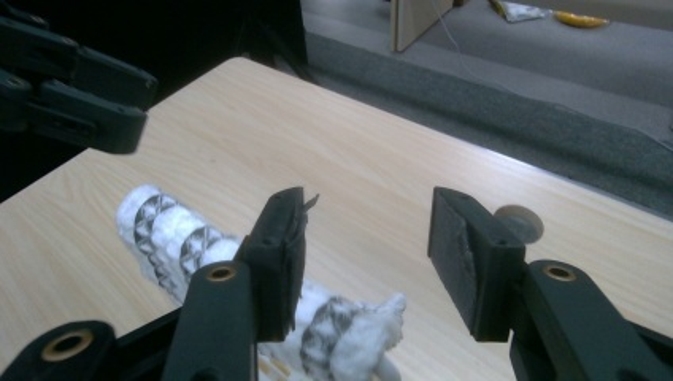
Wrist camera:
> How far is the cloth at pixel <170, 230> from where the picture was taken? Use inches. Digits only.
6.0
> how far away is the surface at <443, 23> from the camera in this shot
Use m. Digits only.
1.860
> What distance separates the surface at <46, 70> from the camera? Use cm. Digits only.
18.4
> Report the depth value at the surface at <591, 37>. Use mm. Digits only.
1659
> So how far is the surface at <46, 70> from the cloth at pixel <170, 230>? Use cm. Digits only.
12.0
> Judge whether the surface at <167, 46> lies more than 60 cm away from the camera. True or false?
true
